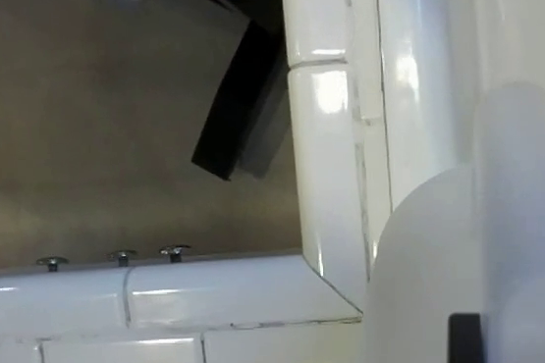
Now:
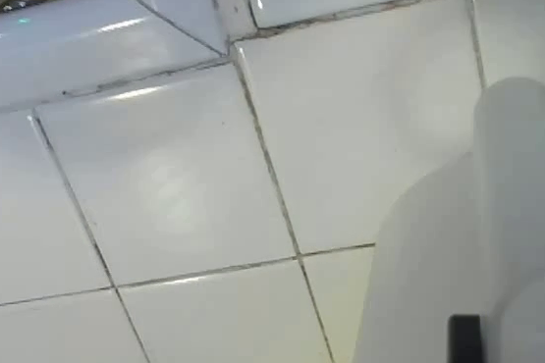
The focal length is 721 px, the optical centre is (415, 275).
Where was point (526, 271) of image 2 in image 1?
moved
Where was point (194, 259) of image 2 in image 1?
out of view
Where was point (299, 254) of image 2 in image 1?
out of view
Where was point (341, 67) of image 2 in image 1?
hidden
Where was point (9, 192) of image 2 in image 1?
out of view
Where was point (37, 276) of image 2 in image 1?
out of view
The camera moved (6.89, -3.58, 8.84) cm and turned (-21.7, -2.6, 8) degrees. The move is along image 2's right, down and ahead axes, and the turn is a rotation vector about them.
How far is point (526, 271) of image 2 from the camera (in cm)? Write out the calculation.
Same point in image 1: it moved, so can't triangulate
Estimated depth ≈ 15.5 cm
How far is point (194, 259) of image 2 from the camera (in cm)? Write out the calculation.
Same point in image 1: out of view, so can't triangulate
Estimated depth ≈ 38.7 cm
